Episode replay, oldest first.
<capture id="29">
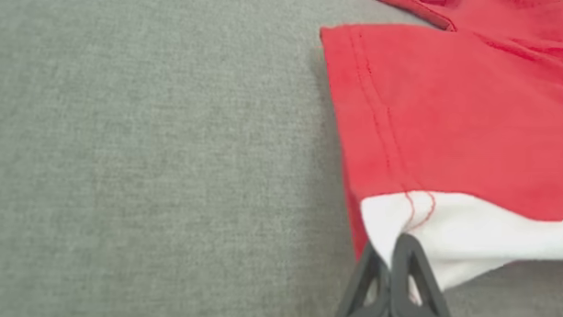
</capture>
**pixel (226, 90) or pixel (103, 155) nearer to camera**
pixel (103, 155)

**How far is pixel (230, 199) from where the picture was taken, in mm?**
143

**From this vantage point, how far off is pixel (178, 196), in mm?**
142

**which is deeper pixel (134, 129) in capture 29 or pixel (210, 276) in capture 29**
pixel (134, 129) in capture 29

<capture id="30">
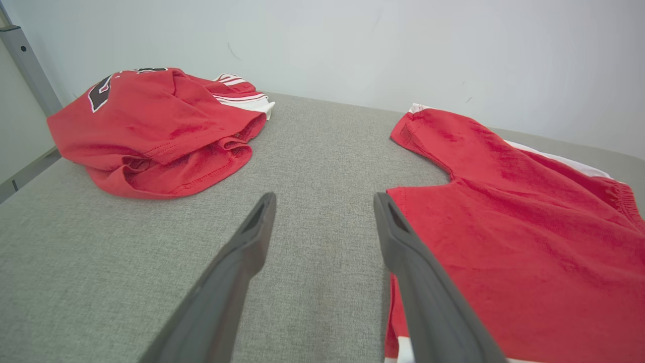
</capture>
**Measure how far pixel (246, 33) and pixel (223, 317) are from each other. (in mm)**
583

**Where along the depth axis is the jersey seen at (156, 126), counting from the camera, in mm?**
242

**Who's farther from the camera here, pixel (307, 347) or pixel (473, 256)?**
pixel (473, 256)

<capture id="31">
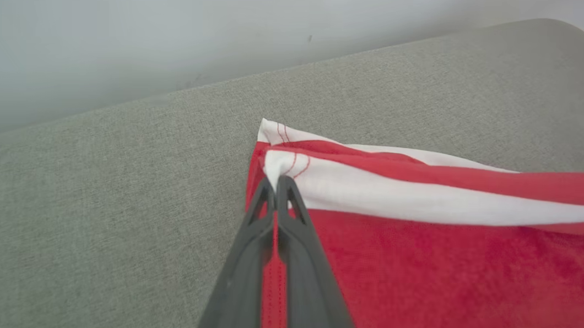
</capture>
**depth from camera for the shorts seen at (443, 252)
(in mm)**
183

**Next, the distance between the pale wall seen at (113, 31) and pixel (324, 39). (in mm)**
257

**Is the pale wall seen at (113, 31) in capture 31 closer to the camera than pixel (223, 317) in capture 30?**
nope

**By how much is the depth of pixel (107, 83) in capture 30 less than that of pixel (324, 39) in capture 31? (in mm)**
99

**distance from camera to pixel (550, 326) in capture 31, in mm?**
167

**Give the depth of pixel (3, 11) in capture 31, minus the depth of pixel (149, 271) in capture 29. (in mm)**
66

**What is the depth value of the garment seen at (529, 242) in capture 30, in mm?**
217

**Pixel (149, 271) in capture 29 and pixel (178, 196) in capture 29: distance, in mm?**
25

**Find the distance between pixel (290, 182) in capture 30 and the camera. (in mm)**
241

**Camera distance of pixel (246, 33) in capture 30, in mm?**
518

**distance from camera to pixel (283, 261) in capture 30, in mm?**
185

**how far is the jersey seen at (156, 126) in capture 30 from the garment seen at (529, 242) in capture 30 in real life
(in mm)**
368

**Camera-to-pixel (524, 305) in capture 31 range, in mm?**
174

